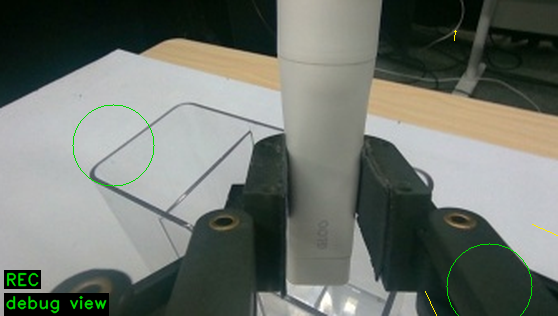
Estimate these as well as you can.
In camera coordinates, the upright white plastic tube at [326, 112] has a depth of 7.3 cm.
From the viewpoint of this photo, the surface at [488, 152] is 28.0 cm away.
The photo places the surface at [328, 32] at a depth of 6.5 cm.
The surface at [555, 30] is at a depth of 121.5 cm.
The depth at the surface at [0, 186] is 30.9 cm.
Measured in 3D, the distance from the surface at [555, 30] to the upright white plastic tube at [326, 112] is 155.7 cm.
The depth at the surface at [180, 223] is 12.7 cm.
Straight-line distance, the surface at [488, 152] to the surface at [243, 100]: 23.1 cm.
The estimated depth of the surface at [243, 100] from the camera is 37.6 cm.
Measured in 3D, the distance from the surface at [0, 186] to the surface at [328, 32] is 34.8 cm.
